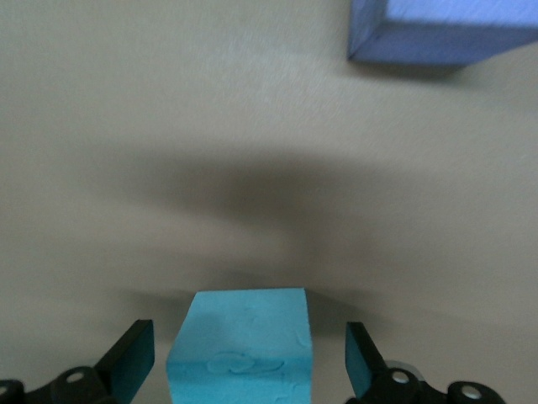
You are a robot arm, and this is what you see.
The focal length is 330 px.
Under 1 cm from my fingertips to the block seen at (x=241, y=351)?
no

